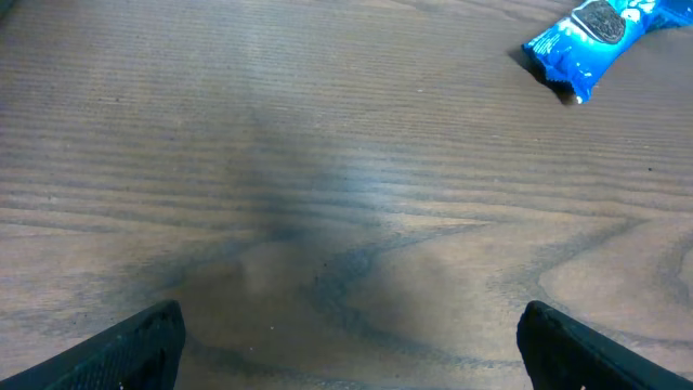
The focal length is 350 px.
> What lateral and vertical jog brings the TCP onto the line toward the oreo pack located at (576, 49) (centimeters)? Format: JSON Positive means right and down.
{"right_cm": 16, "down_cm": -6}
> After going 28 cm forward, am I still short of the oreo pack located at (576, 49)? Format: JSON
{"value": false}
